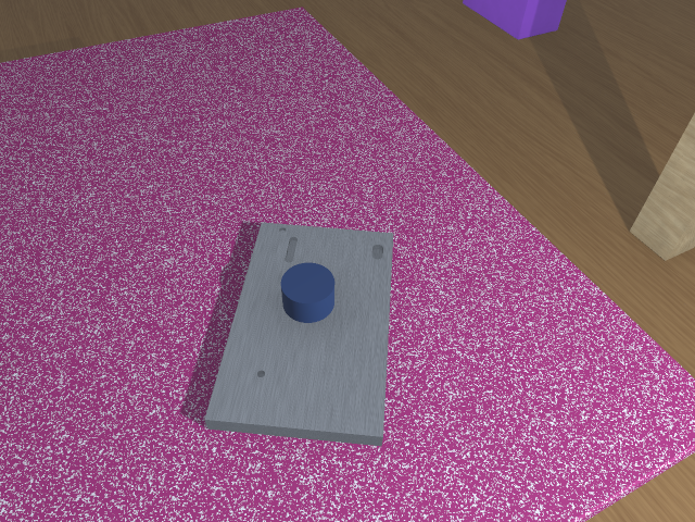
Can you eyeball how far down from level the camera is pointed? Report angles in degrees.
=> 47°
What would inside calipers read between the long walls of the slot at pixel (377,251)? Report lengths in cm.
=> 1 cm
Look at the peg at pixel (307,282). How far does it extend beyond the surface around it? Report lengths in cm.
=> 3 cm
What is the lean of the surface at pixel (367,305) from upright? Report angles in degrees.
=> 90°
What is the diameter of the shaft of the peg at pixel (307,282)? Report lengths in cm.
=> 5 cm
